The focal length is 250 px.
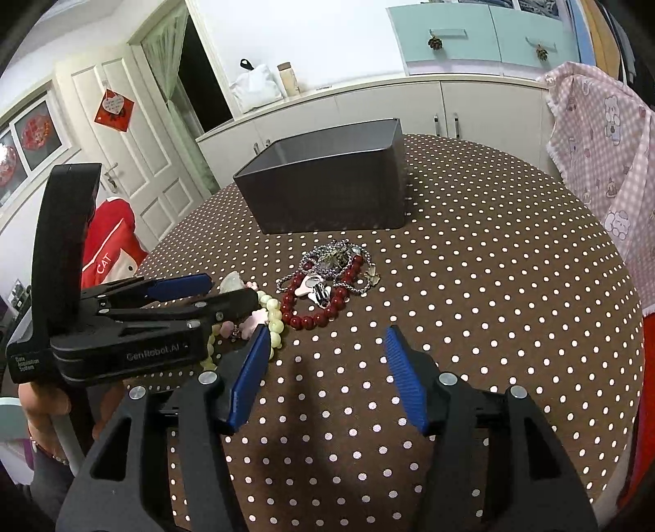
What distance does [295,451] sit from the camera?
10.0 cm

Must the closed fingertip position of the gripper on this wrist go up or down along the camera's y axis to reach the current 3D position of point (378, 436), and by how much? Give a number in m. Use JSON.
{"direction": "down", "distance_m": 0.041}

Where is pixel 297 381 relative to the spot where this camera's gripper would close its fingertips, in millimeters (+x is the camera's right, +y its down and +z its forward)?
(-17, 25, 0)

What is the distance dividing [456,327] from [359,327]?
0.184ft

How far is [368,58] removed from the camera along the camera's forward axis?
913mm

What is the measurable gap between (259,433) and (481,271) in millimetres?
163

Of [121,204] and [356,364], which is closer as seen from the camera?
[356,364]

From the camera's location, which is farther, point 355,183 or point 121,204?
point 121,204

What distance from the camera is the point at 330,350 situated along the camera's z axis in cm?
13.8

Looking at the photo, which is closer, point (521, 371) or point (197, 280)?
point (521, 371)

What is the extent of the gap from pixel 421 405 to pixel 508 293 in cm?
10.5

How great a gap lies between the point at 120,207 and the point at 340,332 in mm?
1034

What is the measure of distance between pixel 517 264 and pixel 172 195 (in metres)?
2.210

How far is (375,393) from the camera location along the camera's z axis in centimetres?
11.3

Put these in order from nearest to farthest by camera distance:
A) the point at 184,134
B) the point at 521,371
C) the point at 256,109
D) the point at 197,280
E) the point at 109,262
1. the point at 521,371
2. the point at 197,280
3. the point at 109,262
4. the point at 256,109
5. the point at 184,134

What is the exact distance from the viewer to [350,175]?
0.568ft

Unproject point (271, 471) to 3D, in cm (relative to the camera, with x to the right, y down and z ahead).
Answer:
(-2.7, 10.1, 9.4)

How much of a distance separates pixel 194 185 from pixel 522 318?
95.39 inches

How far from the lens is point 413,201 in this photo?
21.6cm

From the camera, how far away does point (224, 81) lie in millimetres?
1191

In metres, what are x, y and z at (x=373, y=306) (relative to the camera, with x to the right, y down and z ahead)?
(0.029, 0.023, 0.151)

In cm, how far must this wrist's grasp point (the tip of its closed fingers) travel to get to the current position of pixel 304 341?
2.4

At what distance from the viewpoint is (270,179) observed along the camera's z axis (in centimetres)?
19.5

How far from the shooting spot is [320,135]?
24.2 centimetres

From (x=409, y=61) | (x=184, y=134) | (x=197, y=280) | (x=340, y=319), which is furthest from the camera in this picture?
(x=184, y=134)

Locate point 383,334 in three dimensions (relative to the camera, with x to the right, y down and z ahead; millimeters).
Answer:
(32, 37, 136)

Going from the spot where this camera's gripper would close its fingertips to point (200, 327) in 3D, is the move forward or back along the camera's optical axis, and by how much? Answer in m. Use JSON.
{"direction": "back", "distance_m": 0.026}
